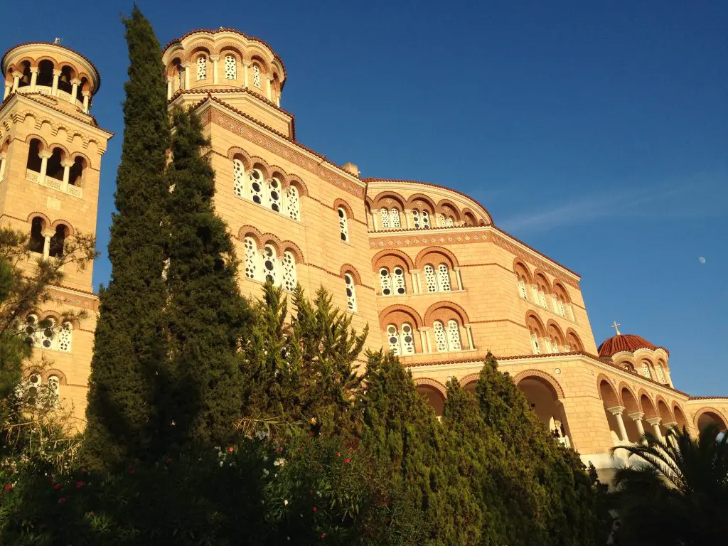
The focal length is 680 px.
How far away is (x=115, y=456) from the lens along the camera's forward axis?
35.5 feet

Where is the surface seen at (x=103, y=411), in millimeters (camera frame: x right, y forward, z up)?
(-4259, 11195, -2272)

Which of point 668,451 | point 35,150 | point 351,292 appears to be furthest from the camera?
point 35,150

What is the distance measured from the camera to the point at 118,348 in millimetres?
11766

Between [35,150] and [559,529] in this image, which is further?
[35,150]

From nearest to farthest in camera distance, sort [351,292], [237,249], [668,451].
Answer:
[668,451] → [237,249] → [351,292]

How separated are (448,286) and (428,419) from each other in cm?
1330

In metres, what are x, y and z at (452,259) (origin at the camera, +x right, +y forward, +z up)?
(3.45, 26.70, 0.54)

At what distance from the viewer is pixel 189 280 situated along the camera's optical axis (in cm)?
1283

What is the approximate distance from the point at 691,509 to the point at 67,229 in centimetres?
2136

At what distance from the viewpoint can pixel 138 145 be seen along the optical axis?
46.6ft

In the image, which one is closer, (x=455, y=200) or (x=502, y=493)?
(x=502, y=493)

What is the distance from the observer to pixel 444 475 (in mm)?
12461

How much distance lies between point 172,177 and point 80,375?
10.8 m

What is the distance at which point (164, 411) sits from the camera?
1120 cm

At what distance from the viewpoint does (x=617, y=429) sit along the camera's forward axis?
96.5ft

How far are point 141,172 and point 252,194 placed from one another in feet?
21.0

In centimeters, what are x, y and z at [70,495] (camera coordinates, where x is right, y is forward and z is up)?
(-333, 778, -252)

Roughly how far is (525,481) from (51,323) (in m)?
14.4

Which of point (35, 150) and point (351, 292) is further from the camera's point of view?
point (35, 150)

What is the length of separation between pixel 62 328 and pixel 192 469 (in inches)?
591

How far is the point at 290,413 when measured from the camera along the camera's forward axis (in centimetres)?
1313

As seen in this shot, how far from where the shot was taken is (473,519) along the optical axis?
40.3 ft
